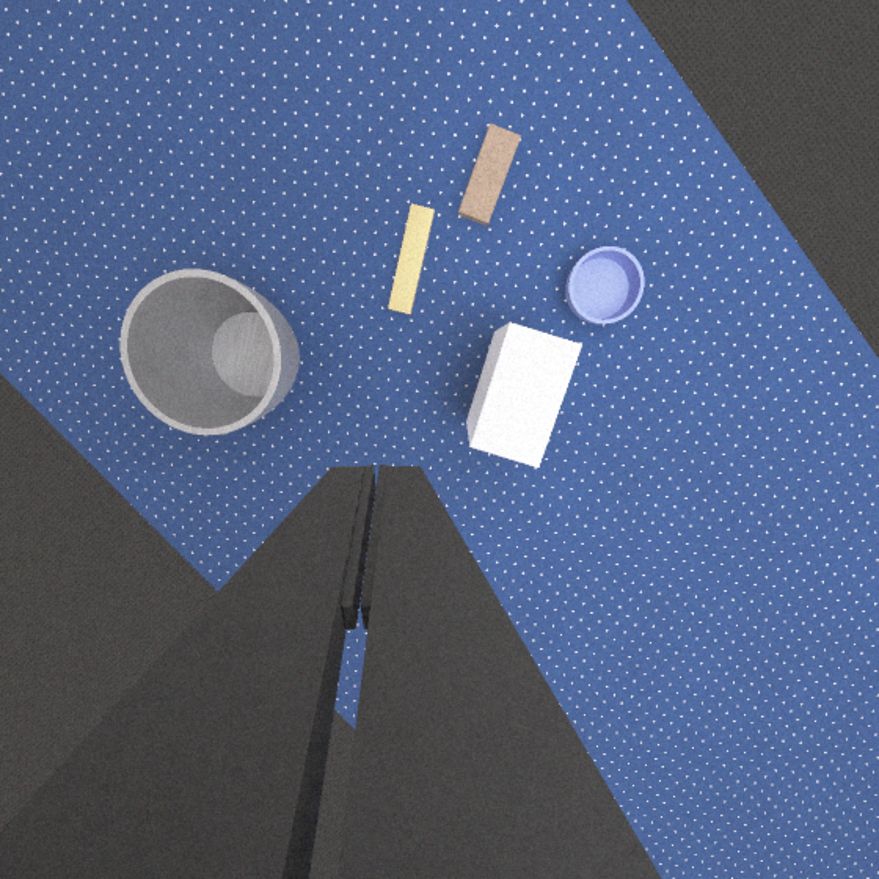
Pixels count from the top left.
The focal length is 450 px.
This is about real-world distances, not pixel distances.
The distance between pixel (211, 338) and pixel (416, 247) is 0.188 m.
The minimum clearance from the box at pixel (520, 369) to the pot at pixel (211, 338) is 0.135 m.
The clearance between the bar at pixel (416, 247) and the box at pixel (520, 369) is 0.070 m.
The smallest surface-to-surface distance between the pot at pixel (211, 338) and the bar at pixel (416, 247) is 0.077 m.
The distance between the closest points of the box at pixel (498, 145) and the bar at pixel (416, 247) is 0.019 m.
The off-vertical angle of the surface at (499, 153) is 90 deg.
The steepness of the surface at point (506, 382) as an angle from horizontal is 0 deg.
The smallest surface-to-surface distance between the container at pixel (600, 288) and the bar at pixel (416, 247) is 0.115 m.
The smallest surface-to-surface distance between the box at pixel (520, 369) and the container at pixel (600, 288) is 0.032 m.
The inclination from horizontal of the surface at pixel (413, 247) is 0 deg.
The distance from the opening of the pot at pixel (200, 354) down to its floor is 0.080 m.
